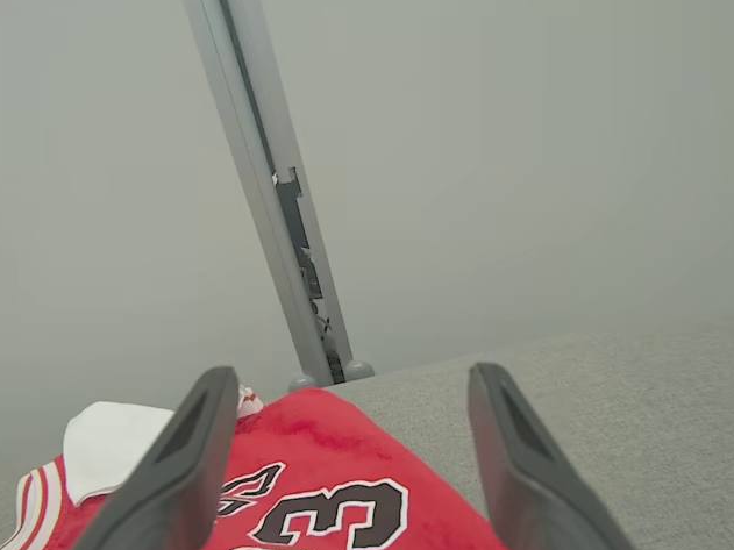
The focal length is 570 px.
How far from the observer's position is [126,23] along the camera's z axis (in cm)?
61.0

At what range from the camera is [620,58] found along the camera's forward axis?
0.648 meters

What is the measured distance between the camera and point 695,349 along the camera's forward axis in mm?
388

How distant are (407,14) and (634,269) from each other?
401mm

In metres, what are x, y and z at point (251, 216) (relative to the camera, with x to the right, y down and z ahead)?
(-0.136, -0.067, 0.676)

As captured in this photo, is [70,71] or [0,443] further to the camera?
[0,443]

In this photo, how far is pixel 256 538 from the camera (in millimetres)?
256

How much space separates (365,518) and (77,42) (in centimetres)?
58.5

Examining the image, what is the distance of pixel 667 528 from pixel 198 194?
22.33 inches

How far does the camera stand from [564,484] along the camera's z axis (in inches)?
3.04

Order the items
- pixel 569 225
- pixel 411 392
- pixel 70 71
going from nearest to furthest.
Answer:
1. pixel 411 392
2. pixel 70 71
3. pixel 569 225

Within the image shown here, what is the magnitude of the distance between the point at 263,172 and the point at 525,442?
2.021ft

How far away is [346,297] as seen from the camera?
71.6 cm

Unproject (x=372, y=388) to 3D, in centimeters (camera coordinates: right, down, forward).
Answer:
(0.4, 8.7, 43.1)

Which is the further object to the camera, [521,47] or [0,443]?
[0,443]

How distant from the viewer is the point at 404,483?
0.275 meters

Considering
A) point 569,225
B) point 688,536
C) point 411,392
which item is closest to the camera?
point 688,536

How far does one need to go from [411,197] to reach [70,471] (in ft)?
1.533

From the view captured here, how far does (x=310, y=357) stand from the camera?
734mm

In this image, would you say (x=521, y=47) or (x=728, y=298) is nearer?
(x=521, y=47)

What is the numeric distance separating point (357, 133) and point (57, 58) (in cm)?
32.6

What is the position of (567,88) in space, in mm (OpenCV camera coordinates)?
(218, -202, 655)

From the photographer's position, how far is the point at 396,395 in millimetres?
410
